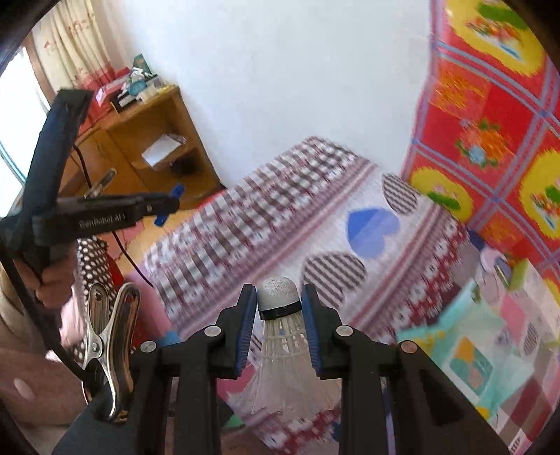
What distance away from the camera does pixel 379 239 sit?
0.259 meters

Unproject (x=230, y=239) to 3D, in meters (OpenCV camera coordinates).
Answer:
(-0.068, 0.007, 0.292)

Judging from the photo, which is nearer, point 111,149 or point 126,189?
point 111,149

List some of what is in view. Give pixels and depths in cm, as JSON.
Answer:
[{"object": "white shuttlecock", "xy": [282, 336], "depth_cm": 11.0}]

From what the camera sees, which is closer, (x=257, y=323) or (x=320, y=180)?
(x=257, y=323)

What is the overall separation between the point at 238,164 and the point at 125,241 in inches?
48.50

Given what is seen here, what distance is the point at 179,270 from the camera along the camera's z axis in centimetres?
27.9

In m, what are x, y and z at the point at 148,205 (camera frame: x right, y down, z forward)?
(-0.117, -0.026, 0.165)

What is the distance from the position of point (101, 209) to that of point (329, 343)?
14.8 centimetres

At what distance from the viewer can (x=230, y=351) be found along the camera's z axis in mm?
71

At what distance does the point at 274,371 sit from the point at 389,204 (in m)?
0.272

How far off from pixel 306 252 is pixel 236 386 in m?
0.180

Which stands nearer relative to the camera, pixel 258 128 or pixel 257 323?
pixel 257 323

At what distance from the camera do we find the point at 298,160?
1.175 ft

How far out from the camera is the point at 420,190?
28.7cm

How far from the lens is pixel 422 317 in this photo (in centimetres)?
19.7

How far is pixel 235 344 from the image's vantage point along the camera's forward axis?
2.92 inches

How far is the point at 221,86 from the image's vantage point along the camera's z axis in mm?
518
